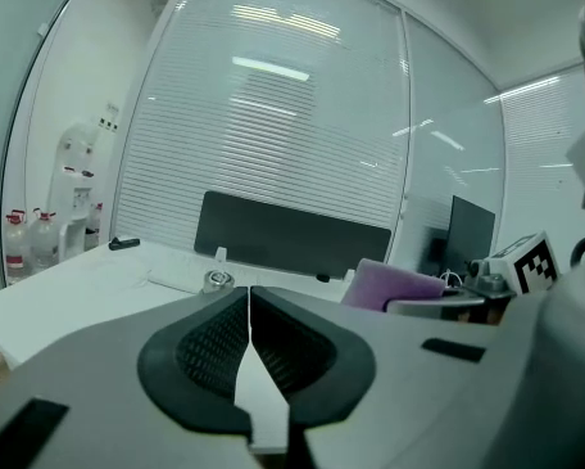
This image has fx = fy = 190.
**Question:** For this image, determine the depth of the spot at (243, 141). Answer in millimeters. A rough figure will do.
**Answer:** 662

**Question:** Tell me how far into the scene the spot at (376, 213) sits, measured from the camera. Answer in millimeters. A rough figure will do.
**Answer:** 881

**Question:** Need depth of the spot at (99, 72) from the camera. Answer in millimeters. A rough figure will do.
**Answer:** 908

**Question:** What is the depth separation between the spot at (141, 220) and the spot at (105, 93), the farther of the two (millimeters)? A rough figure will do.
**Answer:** 522

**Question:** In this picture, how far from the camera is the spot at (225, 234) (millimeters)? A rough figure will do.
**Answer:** 681

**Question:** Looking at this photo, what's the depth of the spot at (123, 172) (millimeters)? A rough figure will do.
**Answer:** 555

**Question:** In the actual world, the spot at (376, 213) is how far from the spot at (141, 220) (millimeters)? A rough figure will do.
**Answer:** 1008

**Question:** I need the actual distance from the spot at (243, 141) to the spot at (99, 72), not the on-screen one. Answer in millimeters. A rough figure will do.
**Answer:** 2169

